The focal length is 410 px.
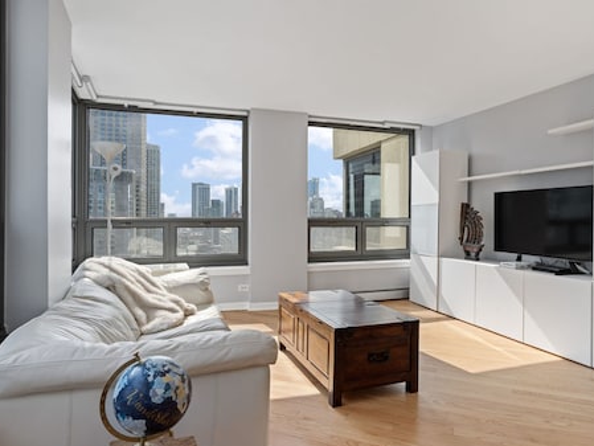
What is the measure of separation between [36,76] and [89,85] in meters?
2.11

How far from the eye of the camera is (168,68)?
3626mm

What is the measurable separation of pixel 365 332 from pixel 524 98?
3.24 meters

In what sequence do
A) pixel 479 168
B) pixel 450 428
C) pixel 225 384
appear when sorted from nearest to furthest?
1. pixel 225 384
2. pixel 450 428
3. pixel 479 168

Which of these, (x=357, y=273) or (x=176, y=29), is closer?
(x=176, y=29)

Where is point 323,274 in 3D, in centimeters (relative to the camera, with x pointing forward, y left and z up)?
(529, -35, -67)

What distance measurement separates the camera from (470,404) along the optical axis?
2567 millimetres

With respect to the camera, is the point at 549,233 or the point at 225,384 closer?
the point at 225,384

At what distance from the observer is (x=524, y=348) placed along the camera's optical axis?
3592 millimetres

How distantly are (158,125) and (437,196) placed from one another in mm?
3451

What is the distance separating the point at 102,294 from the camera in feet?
8.27

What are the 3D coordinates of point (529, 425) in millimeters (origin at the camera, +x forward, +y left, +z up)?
(2290, -1344, -1165)

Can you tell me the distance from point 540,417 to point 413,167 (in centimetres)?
354

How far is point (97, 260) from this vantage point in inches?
122

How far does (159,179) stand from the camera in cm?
485

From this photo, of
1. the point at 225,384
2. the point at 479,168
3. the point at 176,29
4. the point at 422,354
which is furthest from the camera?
the point at 479,168

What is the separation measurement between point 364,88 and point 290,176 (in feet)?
4.86

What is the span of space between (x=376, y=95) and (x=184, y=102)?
85.2 inches

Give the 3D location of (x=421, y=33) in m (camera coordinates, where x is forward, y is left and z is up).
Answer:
(2.82, -0.88, 1.34)

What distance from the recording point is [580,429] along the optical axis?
2242 mm

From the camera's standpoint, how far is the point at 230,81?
12.9 ft

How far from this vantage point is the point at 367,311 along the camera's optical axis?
305 cm
